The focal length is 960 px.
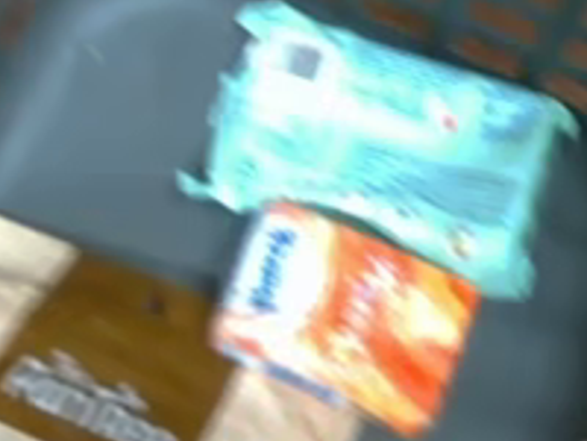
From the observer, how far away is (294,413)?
315 millimetres

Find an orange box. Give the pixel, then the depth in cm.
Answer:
(347, 313), 30.5 cm

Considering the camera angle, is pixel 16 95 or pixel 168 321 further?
pixel 16 95

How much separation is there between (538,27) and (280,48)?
91 mm

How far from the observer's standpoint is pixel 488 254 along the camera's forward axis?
30.7cm

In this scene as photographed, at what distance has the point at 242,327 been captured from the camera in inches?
12.05

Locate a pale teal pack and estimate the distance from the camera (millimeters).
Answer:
[385,151], 321 millimeters

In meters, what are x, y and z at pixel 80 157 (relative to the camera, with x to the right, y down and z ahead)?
(-0.073, -0.022, 0.348)

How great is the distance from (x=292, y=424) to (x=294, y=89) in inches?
4.45

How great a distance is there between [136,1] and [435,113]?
0.12 metres

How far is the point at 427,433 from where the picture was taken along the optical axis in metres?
0.32

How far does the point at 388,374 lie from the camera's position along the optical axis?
30.2 centimetres

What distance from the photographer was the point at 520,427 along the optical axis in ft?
1.05

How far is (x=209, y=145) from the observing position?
0.35 m

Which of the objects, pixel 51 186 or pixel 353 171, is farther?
pixel 51 186

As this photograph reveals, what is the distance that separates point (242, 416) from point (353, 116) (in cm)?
10.6

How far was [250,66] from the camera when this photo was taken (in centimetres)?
33.8

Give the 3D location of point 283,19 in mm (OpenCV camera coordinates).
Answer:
(-2, -70, 341)
